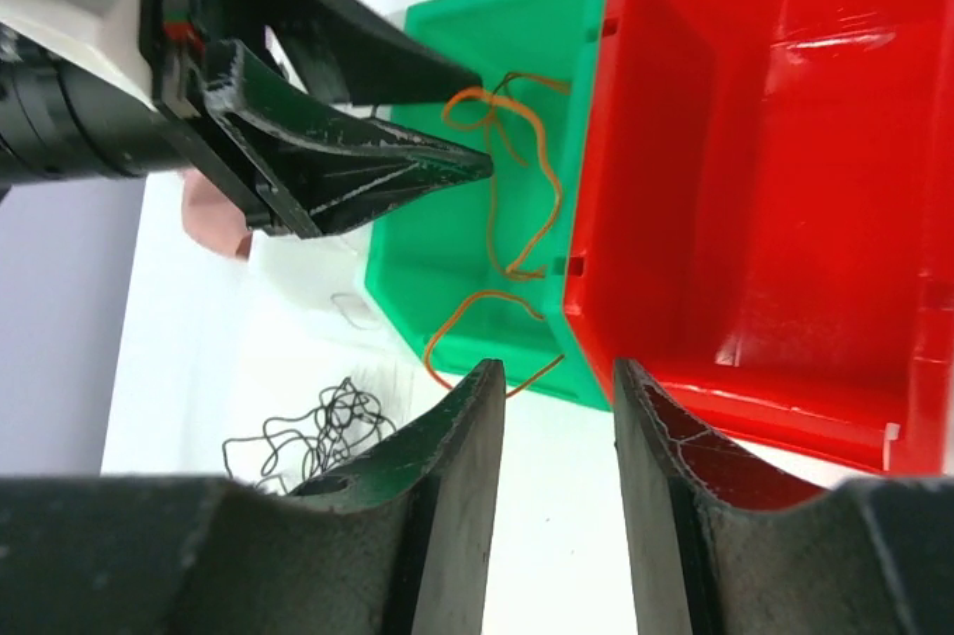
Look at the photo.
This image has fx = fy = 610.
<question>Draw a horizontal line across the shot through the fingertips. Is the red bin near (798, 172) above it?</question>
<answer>Yes.</answer>
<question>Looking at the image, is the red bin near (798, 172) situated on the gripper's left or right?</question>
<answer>Right.</answer>
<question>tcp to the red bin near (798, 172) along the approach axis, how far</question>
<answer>12.0 centimetres.</answer>
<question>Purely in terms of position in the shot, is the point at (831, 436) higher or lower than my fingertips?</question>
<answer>Lower.</answer>
